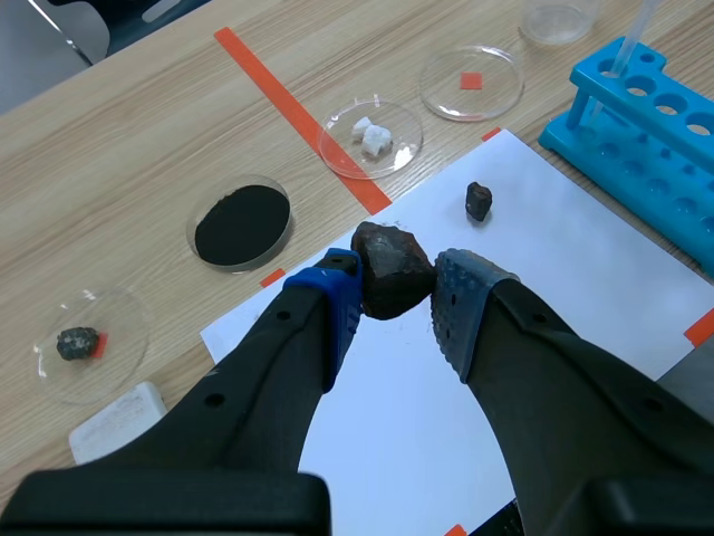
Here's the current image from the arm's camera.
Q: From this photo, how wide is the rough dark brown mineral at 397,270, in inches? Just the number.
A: 0.8
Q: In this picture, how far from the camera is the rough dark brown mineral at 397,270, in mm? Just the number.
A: 137
